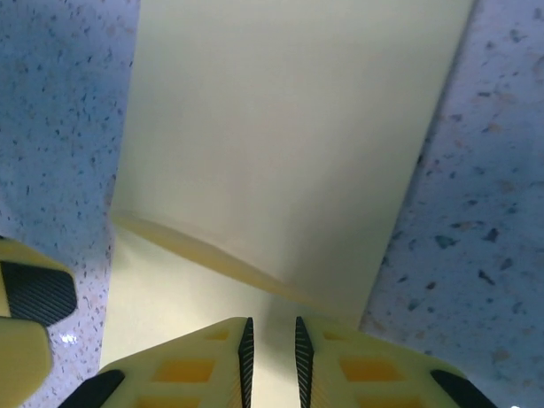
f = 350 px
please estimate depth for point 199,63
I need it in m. around 0.106 m
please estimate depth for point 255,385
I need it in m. around 0.114 m
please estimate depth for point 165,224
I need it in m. around 0.122 m
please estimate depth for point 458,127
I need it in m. around 0.079 m
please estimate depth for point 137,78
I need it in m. around 0.118 m
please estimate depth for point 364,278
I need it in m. around 0.093 m
